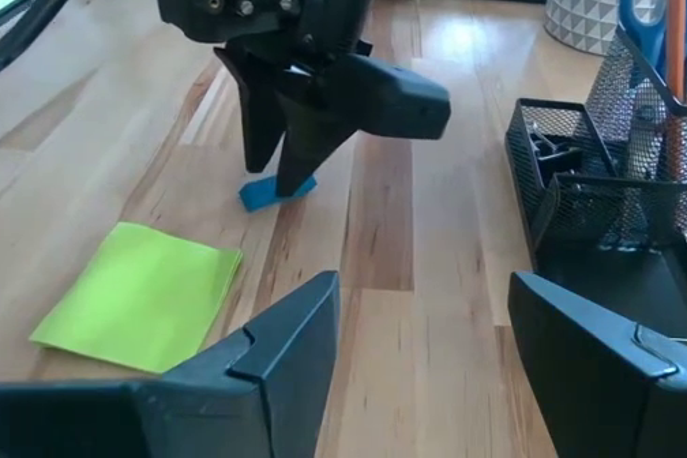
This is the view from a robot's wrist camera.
From the hand's current position, the scissors at (x=645, y=33) is to the right.
Counting only the direction the gripper points, the organizer at (x=648, y=246) is ahead of the jaw tips by 16 centimetres.
Looking down the gripper's axis, the fingertips are behind the scissors at (x=645, y=33) by 18 centimetres.
The lateral shift required before the jaws line up with the organizer at (x=648, y=246) is 16 centimetres right.
